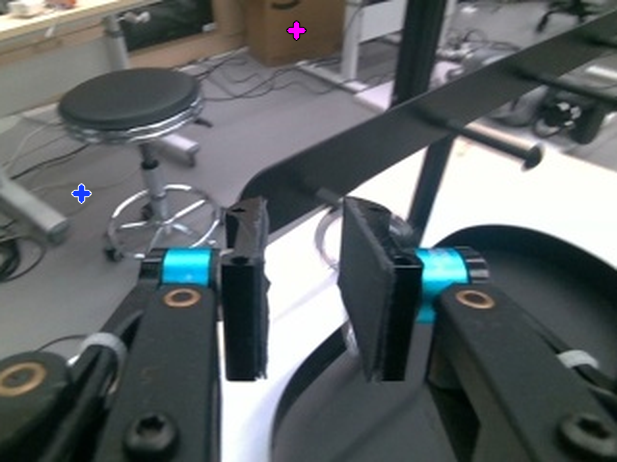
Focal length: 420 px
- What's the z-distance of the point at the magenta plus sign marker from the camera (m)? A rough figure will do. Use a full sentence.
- The point at the magenta plus sign marker appears at a camera distance of 2.3 metres.
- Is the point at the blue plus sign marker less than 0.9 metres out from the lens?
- no
